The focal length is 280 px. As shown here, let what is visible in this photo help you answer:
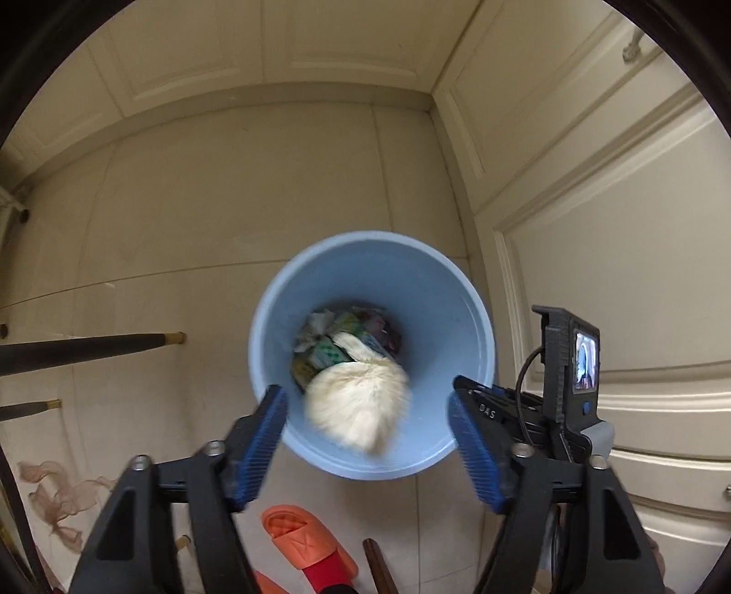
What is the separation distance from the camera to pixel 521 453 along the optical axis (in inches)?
2.83

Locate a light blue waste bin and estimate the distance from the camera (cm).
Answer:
[373,273], 35.9 cm

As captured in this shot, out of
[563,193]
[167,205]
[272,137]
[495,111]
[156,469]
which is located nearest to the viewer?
[156,469]

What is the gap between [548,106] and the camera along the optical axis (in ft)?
0.855

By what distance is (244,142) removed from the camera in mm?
526

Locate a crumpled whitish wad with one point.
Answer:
(357, 405)

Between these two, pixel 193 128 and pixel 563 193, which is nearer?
pixel 563 193

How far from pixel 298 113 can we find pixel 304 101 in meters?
0.053

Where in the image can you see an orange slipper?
[304,543]

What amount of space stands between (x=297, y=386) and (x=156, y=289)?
349 mm

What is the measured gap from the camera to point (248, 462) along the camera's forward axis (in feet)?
0.232

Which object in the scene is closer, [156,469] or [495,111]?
[156,469]

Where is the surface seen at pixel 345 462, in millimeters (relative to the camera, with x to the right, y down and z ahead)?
(-21, 129, 246)

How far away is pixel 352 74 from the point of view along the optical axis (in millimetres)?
507

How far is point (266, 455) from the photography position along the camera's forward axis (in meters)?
0.083

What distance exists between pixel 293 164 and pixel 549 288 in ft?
1.771

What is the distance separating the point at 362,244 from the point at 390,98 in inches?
23.81

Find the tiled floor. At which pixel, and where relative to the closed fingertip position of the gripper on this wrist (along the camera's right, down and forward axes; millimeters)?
[192, 228], offset (-353, -222, 351)

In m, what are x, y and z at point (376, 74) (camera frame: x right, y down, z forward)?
(0.018, -0.599, 0.513)

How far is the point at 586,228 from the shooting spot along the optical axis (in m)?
0.271

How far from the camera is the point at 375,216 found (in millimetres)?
559
